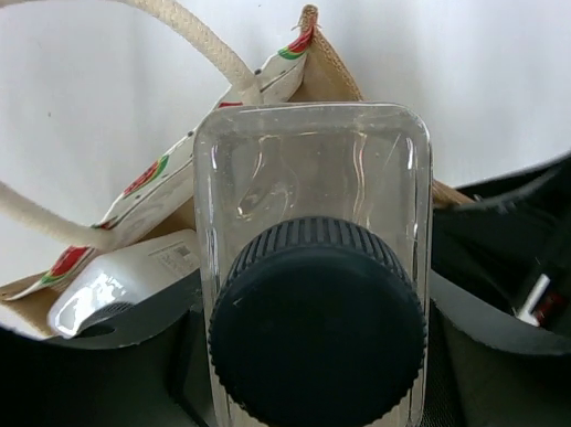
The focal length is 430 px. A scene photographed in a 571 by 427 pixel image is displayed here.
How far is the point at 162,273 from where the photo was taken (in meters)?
0.244

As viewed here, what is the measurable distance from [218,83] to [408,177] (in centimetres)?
31.0

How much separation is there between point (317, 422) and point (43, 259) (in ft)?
1.230

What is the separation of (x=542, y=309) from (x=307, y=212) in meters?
0.159

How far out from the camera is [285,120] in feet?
0.275

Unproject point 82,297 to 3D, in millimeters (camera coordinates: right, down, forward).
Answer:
(-98, 40, 215)

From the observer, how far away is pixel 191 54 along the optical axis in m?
0.366

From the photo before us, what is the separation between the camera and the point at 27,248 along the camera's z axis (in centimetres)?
38.2

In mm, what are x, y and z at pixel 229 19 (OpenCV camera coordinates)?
(-48, -166, 364)

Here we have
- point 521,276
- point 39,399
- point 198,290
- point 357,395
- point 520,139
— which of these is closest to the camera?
point 39,399

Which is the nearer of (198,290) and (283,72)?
(198,290)

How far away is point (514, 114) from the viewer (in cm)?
35.5

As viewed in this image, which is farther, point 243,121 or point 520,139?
point 520,139

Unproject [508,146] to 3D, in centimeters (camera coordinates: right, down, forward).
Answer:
(19.2, -5.8, 35.7)

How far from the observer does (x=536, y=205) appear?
16.6 centimetres

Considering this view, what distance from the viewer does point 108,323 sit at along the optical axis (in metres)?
0.082

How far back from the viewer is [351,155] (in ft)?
0.278

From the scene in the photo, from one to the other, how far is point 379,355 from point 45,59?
1.337 feet

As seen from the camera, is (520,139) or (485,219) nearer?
(485,219)

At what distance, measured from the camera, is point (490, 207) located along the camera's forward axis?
186 millimetres

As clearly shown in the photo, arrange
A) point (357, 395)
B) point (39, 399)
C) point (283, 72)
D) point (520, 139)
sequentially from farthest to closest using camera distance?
point (520, 139) > point (283, 72) > point (357, 395) > point (39, 399)

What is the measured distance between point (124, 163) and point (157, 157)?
0.029m

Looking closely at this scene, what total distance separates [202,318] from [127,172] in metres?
0.312
